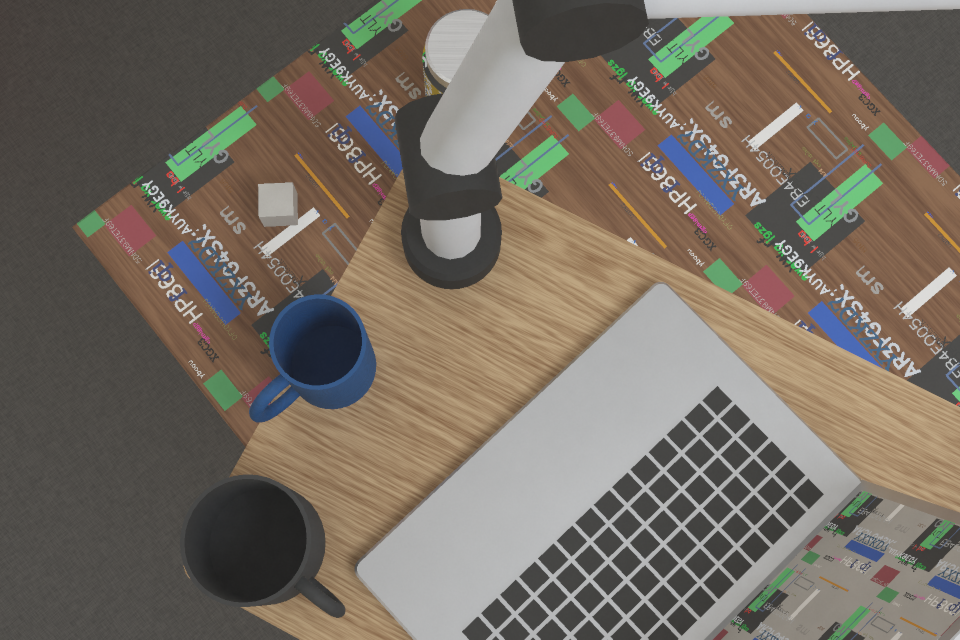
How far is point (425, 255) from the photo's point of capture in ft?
3.09

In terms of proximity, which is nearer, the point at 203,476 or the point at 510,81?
the point at 510,81

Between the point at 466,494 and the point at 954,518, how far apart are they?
1.108 ft

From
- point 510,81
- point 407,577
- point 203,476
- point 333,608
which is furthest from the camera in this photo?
point 203,476

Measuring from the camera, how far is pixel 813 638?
0.82 m

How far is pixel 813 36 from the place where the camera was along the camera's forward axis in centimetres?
102.1

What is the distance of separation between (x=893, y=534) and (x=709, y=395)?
16.8 cm

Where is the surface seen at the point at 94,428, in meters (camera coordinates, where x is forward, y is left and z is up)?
(1.727, 0.530, -0.149)

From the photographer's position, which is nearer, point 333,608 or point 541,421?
point 333,608

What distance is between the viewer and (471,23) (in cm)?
89.3

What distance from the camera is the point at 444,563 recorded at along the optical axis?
3.013ft

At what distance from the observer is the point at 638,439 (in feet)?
3.08

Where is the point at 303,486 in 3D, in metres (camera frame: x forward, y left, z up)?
(0.941, 0.132, -0.125)

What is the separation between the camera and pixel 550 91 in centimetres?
100.9

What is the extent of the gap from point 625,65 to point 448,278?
0.23m

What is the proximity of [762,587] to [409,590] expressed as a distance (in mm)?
256

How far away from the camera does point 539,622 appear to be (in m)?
0.91
